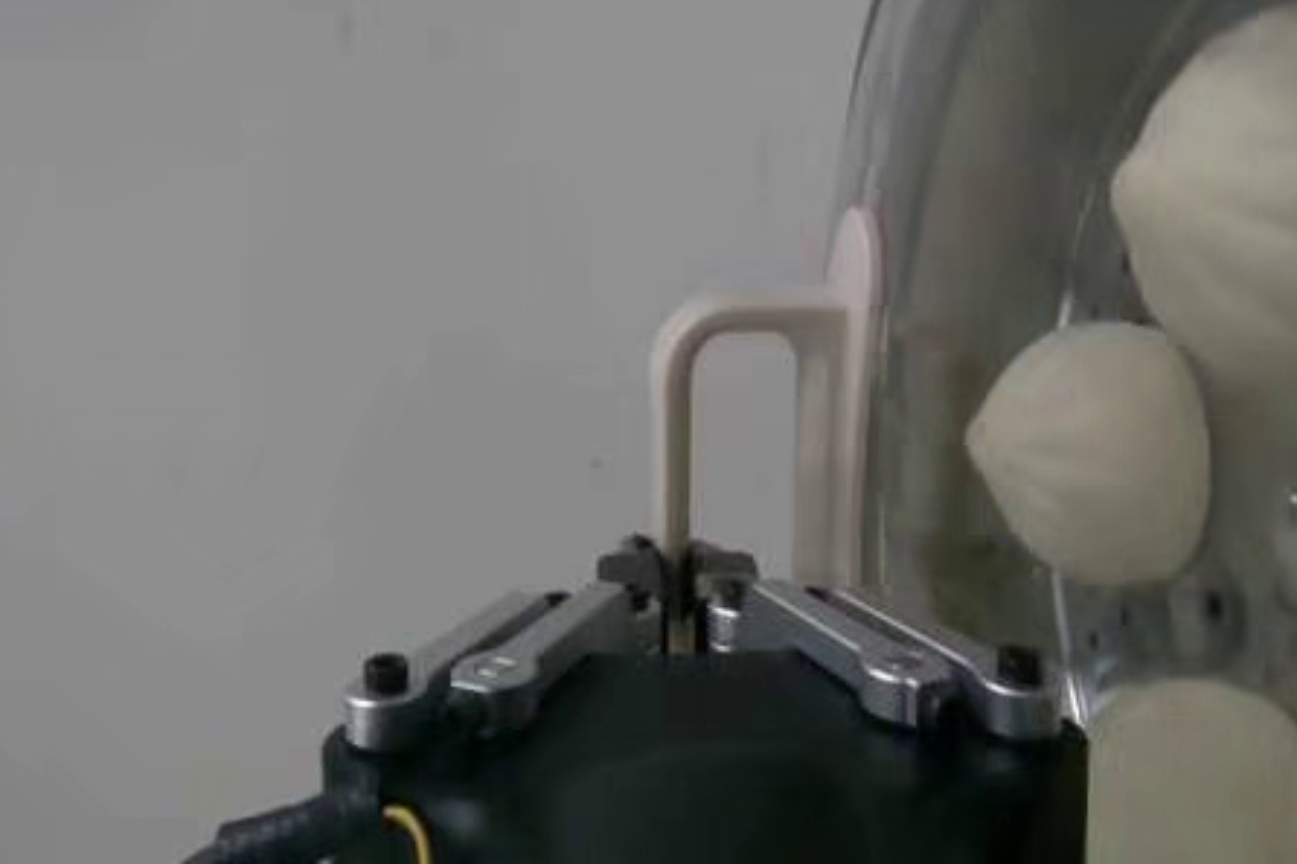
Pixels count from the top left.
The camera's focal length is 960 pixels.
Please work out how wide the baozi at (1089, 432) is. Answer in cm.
5.9
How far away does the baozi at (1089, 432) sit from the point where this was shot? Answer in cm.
25.3
